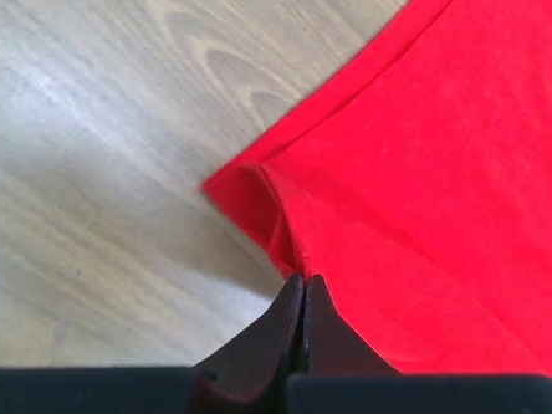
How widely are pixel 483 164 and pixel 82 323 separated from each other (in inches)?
8.89

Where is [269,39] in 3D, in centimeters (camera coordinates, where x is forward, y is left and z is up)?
(22.6, 0.3, 7.7)

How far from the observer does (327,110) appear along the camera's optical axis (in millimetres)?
239

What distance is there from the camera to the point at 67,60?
0.20 m

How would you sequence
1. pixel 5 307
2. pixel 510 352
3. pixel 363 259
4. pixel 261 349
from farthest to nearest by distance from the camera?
pixel 510 352 → pixel 363 259 → pixel 5 307 → pixel 261 349

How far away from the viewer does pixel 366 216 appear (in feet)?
0.83

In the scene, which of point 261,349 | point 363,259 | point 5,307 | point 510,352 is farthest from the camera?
point 510,352

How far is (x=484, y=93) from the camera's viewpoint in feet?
0.90

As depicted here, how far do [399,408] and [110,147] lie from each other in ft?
0.63

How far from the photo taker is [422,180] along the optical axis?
262 millimetres

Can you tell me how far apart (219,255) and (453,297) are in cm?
14.4

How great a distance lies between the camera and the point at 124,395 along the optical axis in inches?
1.29

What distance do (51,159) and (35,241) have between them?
32mm

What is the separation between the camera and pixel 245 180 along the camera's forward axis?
22.4 centimetres

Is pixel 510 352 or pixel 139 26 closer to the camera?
pixel 139 26

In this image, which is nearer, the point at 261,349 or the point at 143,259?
the point at 261,349

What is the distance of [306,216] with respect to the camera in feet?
0.77

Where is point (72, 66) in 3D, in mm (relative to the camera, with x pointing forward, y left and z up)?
(198, 78, 54)

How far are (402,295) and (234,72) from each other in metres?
0.14

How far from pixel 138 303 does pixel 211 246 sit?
0.128 feet

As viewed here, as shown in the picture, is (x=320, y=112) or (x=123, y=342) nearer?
(x=123, y=342)

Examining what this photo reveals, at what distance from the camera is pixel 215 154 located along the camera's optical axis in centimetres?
22.1

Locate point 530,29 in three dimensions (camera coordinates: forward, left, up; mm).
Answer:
(285, -155, 109)
